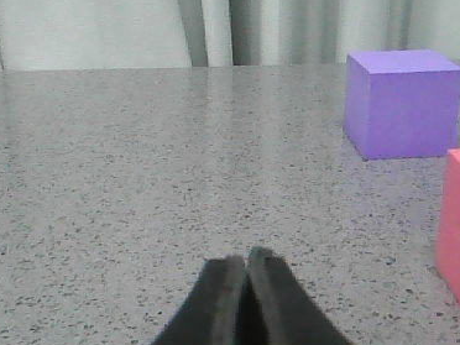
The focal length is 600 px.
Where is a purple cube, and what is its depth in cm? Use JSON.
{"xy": [403, 92], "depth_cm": 38.6}
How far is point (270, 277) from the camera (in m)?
0.108
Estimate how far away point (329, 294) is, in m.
0.264
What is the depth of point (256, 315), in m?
0.100
